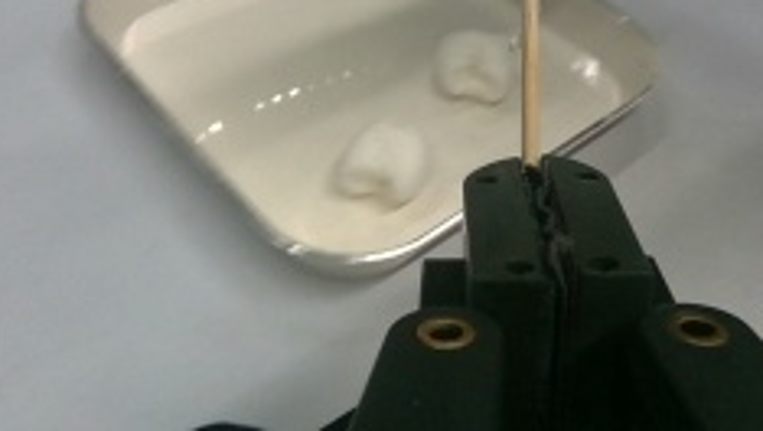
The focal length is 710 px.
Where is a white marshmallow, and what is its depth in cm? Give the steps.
Pixel: (383, 164)
Endpoints: (348, 153), (426, 174)
Size in the image = √((426 - 348)² + (174 - 153)²) = 81 px
Actual size ≈ 2.5 cm
Distance = focal length × actual size / size in the image = 710 × 2.5 / 81 = 21.9 cm
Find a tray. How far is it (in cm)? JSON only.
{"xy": [272, 24], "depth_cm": 25.3}
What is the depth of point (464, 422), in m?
0.061
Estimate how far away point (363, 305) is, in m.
0.188
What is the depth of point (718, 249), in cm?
21.5
